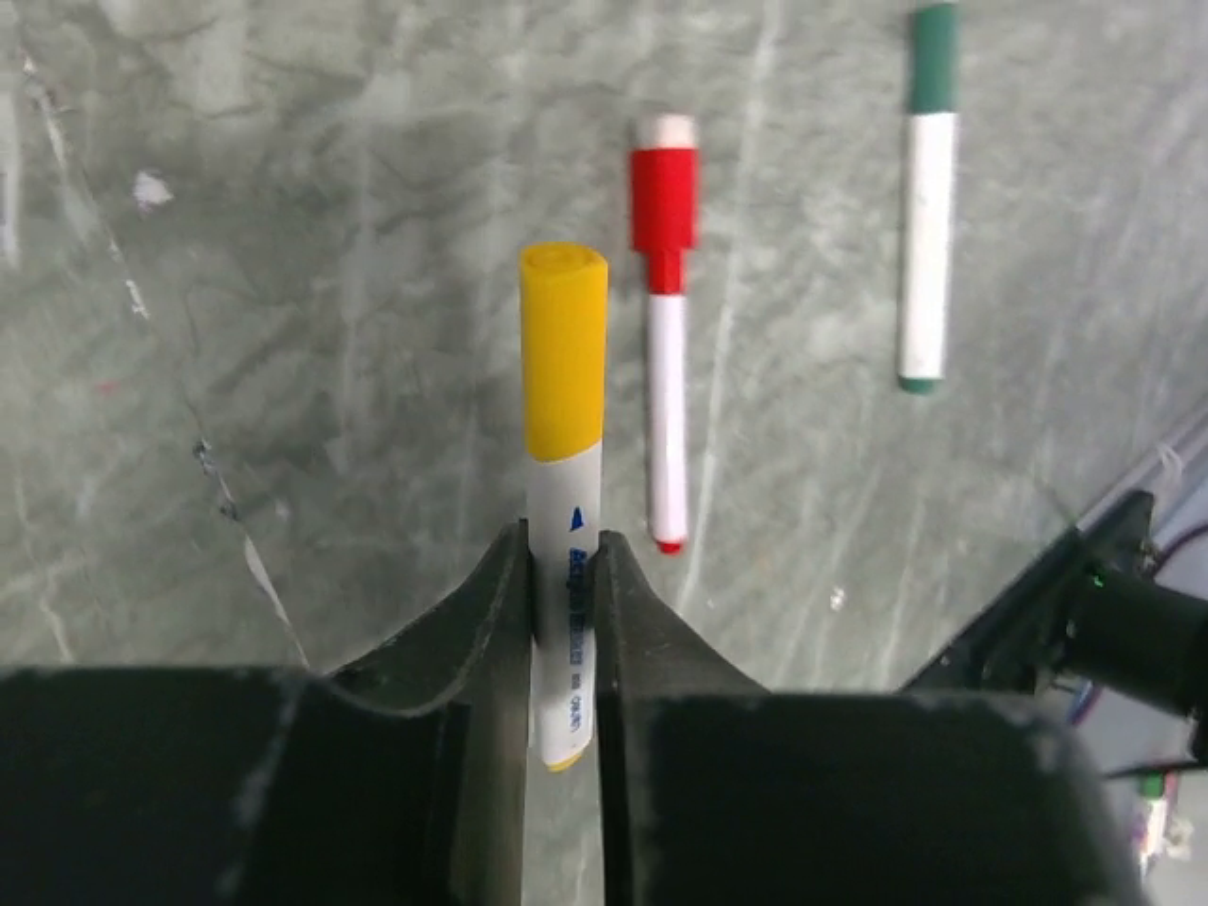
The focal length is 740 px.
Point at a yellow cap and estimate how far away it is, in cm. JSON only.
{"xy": [563, 274], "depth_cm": 9.5}
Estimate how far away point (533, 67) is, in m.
0.16
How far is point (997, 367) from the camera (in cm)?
31.0
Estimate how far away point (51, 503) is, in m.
0.12
